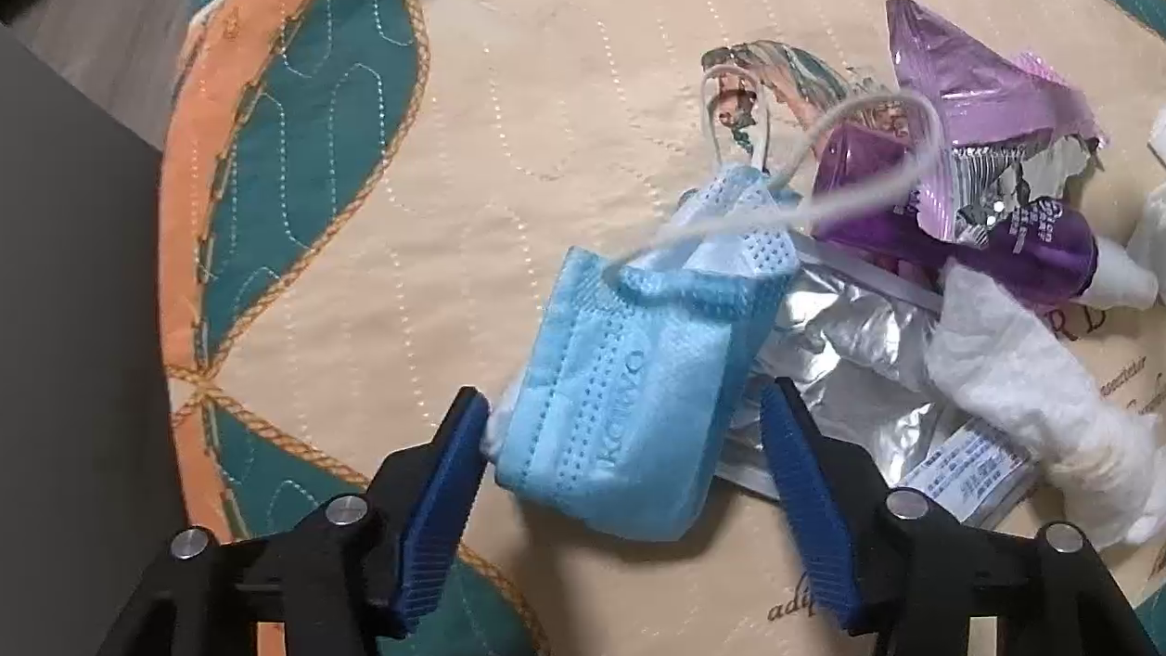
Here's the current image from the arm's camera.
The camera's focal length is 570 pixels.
Input: What's the actual width across the blue mask at (638,367), in mm? Format: JSON
Output: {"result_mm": 43}
Input: how long is the blue mask at (638,367)
In mm, please. Format: JSON
Output: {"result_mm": 62}
Input: depth of the white tissue at (994,359)
In mm, please. Format: JSON
Output: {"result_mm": 121}
Input: What's the spatial distance between the purple bottle at (1045,254) and the white tissue at (994,359), in mm? Format: JSON
Output: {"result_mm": 34}
